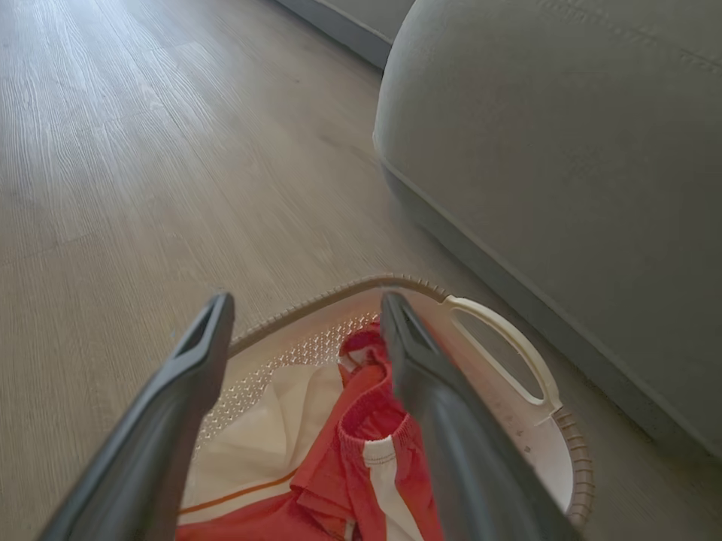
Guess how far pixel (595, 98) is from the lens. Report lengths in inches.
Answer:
11.5 in
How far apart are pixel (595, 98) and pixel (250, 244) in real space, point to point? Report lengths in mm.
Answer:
440 mm
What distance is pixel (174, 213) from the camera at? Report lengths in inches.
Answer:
22.3 in
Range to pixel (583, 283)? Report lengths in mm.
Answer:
355 mm
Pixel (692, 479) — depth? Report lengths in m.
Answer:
0.432 m
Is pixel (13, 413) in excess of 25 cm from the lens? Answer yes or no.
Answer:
yes
